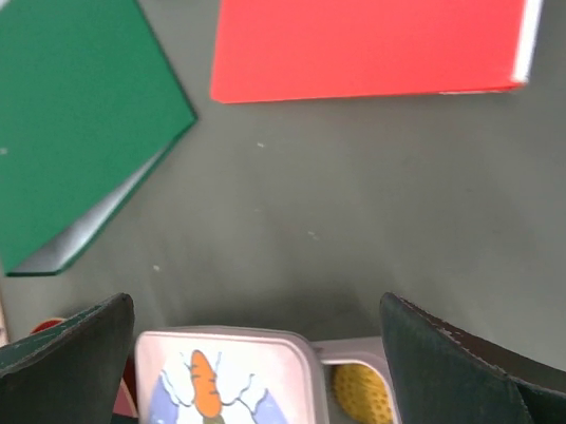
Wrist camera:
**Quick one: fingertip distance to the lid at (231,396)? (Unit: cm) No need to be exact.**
15 cm

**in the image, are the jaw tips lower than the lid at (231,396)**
no

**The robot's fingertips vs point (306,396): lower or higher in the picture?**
higher

